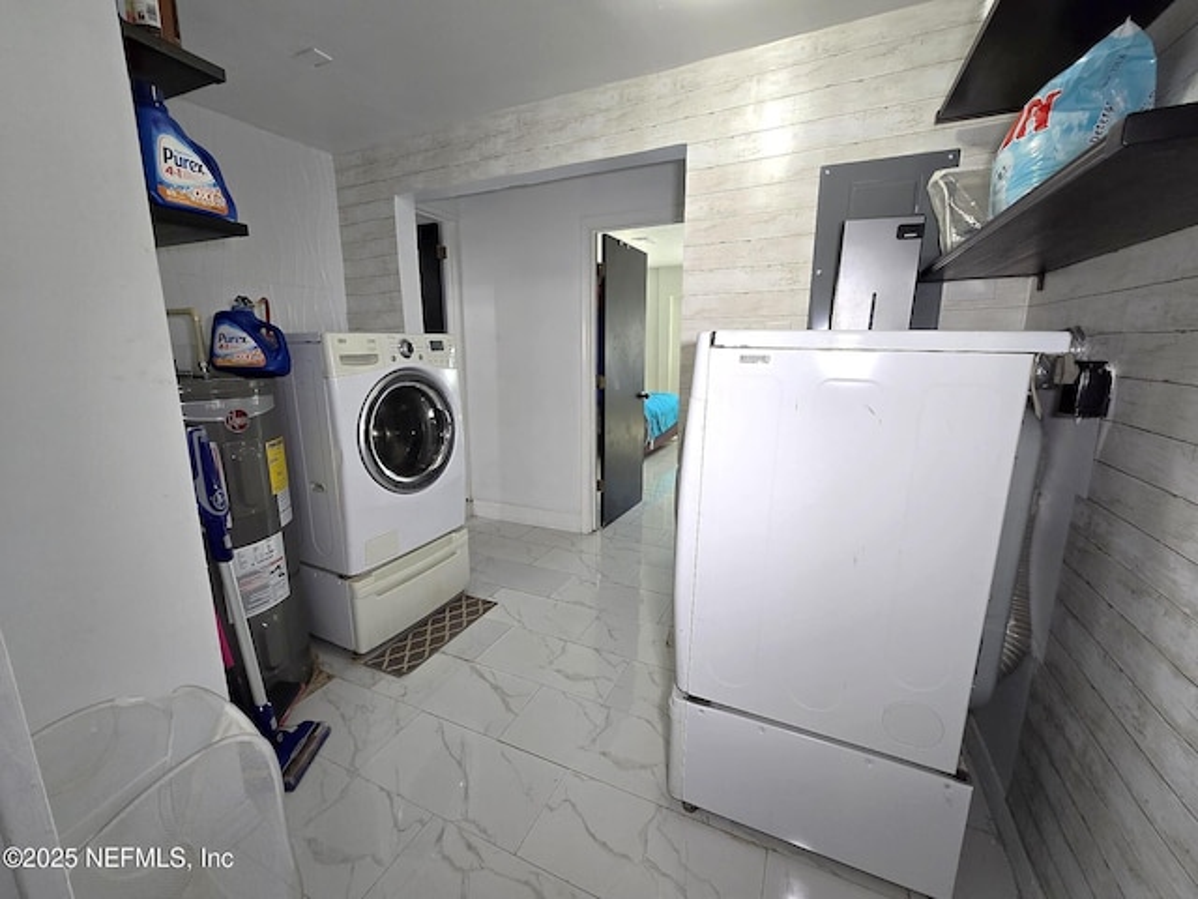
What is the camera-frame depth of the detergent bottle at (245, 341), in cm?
169.5
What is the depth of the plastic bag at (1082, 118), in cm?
79.7
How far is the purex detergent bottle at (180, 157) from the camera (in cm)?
112.4
